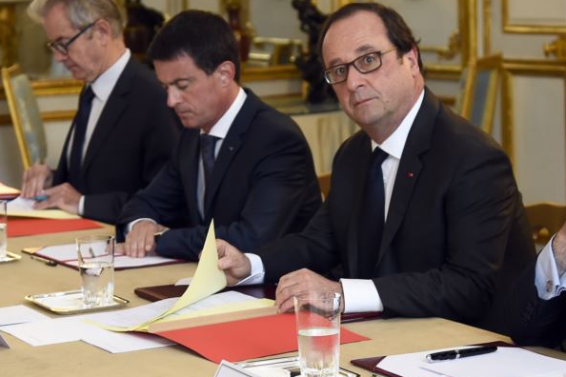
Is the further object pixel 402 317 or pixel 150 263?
pixel 150 263

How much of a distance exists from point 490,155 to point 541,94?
372 centimetres

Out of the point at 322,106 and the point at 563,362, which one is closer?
the point at 563,362

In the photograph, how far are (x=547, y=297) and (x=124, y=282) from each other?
3.31 ft

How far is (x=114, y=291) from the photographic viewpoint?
2771mm

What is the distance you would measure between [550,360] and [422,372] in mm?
220

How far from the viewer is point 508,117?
662cm

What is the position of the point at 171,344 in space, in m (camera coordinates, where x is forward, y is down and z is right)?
(2.27, 0.27, -0.19)

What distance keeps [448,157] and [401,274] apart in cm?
36

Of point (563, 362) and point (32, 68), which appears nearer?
point (563, 362)

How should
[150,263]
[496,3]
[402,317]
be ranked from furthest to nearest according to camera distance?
[496,3] → [150,263] → [402,317]

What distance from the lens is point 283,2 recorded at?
25.5 feet

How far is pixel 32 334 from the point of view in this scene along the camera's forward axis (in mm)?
2362

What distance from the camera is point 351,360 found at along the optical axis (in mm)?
2116

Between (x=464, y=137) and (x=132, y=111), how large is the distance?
177cm

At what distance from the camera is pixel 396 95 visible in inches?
113

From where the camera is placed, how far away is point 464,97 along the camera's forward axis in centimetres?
625

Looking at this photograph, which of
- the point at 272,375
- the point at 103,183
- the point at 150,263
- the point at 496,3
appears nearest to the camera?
the point at 272,375

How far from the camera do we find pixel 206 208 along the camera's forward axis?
3601 mm

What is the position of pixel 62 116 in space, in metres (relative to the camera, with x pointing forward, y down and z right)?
(7.25, -0.40, -1.22)

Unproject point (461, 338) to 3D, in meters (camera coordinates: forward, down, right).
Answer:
(2.28, 0.26, 0.31)

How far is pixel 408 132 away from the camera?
9.49 ft

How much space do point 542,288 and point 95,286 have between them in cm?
88
